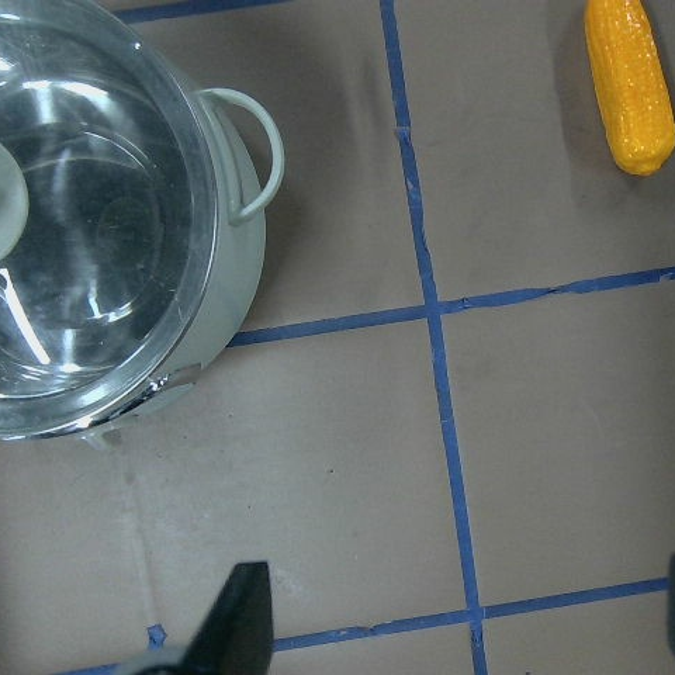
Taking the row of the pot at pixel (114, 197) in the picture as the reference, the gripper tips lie below it.
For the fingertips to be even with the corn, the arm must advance 30 centimetres.
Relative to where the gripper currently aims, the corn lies 13 centimetres to the right and 20 centimetres up.
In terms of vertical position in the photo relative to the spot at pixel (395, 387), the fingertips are further down.
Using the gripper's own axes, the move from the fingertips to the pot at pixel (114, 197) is 21 centimetres to the left, 12 centimetres up and 28 centimetres forward.
